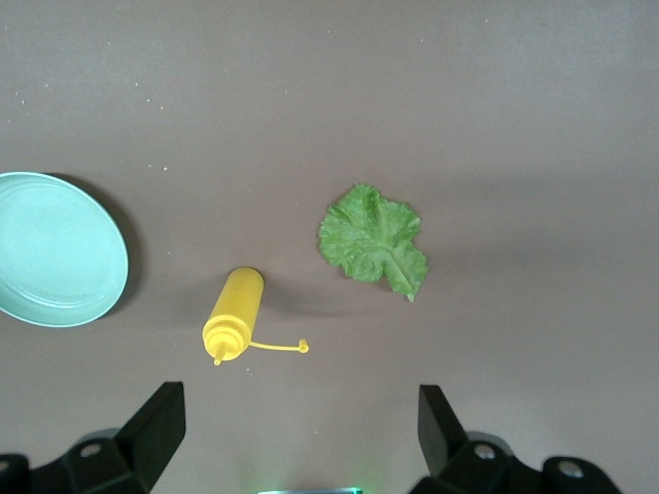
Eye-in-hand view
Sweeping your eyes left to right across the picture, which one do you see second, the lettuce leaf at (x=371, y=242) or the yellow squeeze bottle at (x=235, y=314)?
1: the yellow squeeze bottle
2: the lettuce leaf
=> 2
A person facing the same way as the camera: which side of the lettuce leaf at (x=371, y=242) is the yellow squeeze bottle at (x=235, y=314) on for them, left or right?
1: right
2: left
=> 2
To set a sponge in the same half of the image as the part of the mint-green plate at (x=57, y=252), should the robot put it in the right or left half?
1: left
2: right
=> 1
